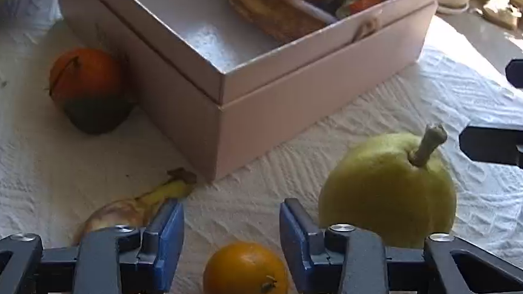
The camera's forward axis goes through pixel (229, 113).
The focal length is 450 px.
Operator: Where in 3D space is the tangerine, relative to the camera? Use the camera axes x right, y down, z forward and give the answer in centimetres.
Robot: -7.6, -1.2, 23.4
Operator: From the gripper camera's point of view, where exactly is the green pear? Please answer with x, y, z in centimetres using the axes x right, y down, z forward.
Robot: 6.2, 3.3, 16.4
